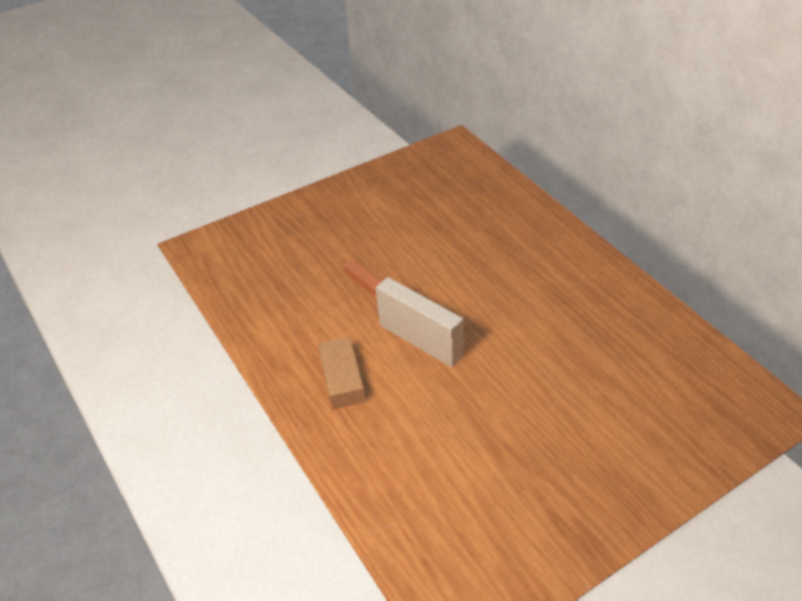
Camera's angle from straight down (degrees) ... 45
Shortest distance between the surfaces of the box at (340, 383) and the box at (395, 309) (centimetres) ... 4.4
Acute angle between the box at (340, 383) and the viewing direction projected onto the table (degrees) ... 10
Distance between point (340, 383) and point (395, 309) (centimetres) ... 9.6
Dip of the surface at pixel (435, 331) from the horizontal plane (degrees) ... 89
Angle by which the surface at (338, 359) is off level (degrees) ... 0
